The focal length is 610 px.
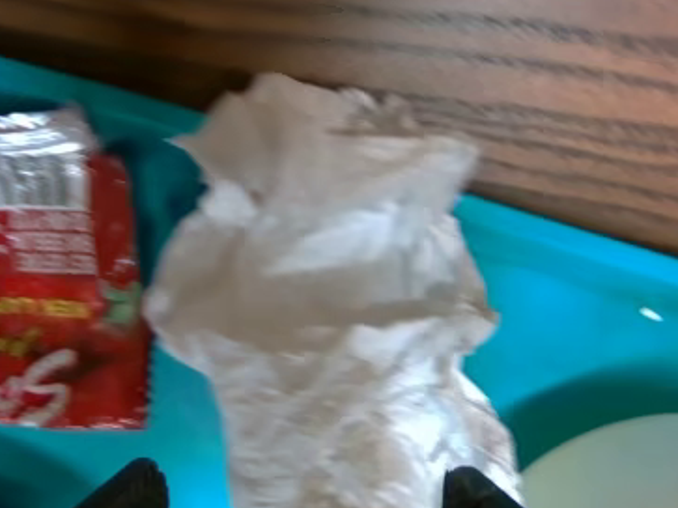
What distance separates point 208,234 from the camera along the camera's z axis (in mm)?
110

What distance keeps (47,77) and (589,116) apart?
11.2cm

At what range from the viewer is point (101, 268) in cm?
12.3

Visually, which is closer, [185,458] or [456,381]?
[456,381]

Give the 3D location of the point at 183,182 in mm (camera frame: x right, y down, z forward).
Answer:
(-33, -15, 129)

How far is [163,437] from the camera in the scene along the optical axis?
15.6 centimetres

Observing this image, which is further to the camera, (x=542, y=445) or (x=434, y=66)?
(x=542, y=445)

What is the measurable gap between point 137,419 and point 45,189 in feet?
0.167

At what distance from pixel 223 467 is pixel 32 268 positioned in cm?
7.5

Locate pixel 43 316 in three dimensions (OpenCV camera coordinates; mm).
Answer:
(-62, 13, 123)

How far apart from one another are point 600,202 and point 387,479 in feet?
0.259

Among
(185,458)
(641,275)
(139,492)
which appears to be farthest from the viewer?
(185,458)

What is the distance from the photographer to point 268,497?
0.383ft

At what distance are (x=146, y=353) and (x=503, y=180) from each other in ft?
0.287

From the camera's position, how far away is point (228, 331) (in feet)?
0.356

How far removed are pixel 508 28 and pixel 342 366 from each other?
7.6 centimetres

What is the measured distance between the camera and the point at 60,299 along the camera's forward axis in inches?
4.86

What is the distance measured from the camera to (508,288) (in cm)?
14.5

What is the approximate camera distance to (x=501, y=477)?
0.126m

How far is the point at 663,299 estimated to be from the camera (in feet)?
0.478

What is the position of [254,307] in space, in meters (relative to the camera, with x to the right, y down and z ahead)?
(-0.015, 0.010, 0.108)

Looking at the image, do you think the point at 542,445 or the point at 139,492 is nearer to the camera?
the point at 139,492

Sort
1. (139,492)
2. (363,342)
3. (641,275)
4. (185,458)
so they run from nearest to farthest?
1. (139,492)
2. (363,342)
3. (641,275)
4. (185,458)
